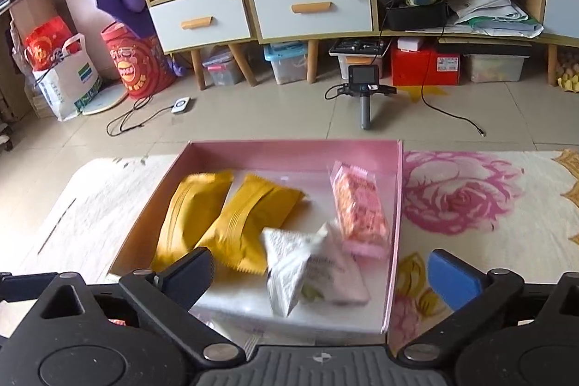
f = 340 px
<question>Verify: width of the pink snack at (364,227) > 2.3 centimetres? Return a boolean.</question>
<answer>True</answer>
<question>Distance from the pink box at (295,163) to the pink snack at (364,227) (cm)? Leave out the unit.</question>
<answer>13</answer>
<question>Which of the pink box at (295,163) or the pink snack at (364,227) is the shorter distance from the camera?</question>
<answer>pink snack</answer>
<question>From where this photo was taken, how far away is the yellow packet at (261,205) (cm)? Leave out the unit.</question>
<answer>30</answer>
